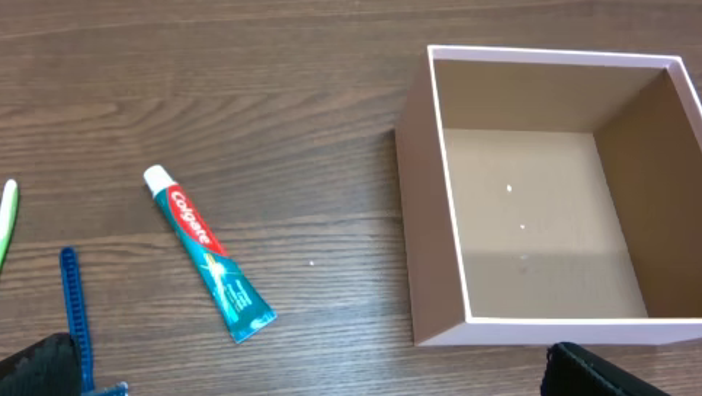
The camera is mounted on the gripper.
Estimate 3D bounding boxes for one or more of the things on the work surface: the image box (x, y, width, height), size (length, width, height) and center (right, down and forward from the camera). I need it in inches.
teal toothpaste tube: [144, 165, 132, 179], [5.6, 1.2, 0.8], [-4.2, 1.4, 13.3] in

